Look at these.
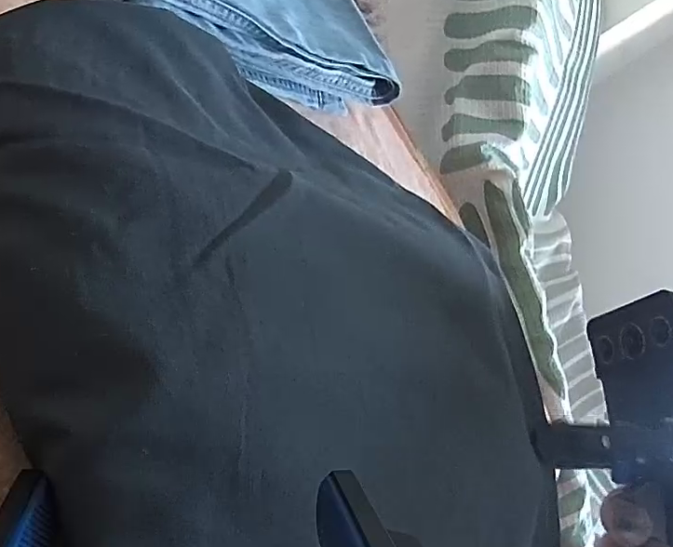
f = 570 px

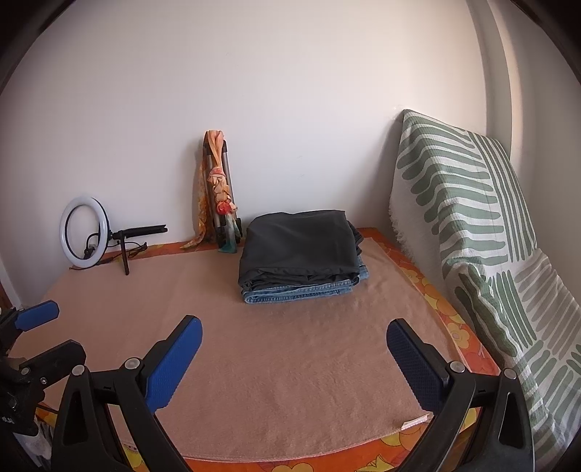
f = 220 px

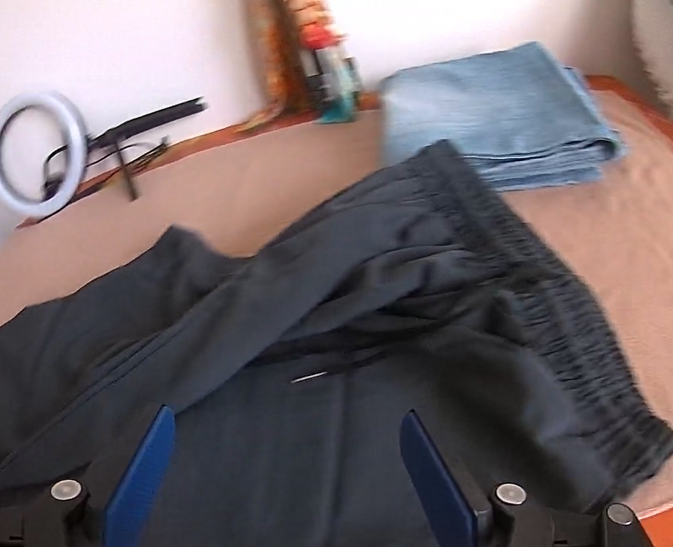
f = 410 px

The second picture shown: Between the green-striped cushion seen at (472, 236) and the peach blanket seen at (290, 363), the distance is 53.2 centimetres.
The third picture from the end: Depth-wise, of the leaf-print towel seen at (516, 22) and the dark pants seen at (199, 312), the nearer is the dark pants.
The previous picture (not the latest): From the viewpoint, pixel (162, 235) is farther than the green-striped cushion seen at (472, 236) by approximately 20.1 centimetres.
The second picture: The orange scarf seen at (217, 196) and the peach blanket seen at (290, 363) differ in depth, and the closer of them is the peach blanket.
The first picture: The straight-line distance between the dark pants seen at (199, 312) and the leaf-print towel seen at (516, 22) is 62.3 centimetres.
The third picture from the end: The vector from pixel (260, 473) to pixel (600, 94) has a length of 150.2 centimetres.
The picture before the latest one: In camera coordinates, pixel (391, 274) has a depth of 49.2 centimetres.
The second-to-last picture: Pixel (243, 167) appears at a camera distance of 59.1 centimetres.
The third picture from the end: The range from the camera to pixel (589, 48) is 95.7 centimetres.
